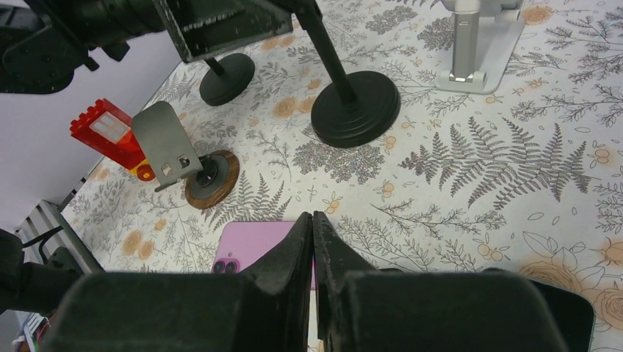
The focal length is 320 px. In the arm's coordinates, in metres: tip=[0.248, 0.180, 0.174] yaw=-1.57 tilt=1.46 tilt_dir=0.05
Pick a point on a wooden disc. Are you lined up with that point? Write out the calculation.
Wooden disc: at (202, 203)
Going straight down, the gripper lands at: (398, 294)
Offset right in the picture ≈ -0.246 m
Offset up in the picture ≈ 0.145 m
Picture right, in the arm's axes = (cos(yaw), sin(yaw)) = (cos(-1.57), sin(-1.57)) = (0.001, -1.000)
Picture up, in the arm's axes = (-sin(yaw), cos(yaw)) = (1.000, 0.001)
Move = offset right × picture right + offset up × picture up = -0.246 × (0.001, -1.000) + 0.145 × (1.000, 0.001) = (0.145, 0.246) m
Goal = tip + move = (0.248, 0.180) + (0.145, 0.246) = (0.393, 0.426) m
Length of the move = √(0.145² + 0.246²) = 0.286 m
Lined up (within 0.02 m)? 0.286 ≥ 0.02, so no
